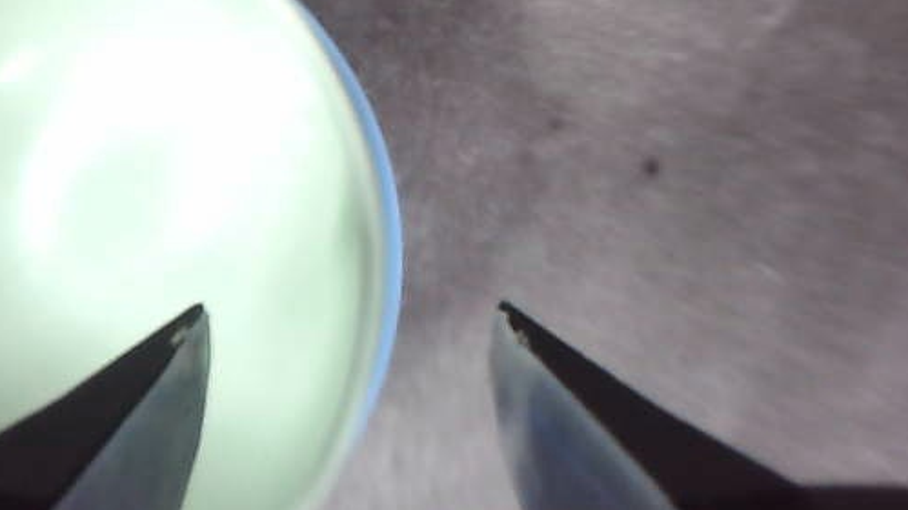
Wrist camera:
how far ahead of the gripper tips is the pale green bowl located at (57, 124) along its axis 0.075 meters
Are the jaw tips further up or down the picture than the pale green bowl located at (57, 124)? down
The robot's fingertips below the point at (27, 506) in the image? no
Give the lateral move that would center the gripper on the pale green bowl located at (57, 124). left: 0.072 meters
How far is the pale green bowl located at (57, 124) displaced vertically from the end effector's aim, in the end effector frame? up: 0.010 meters
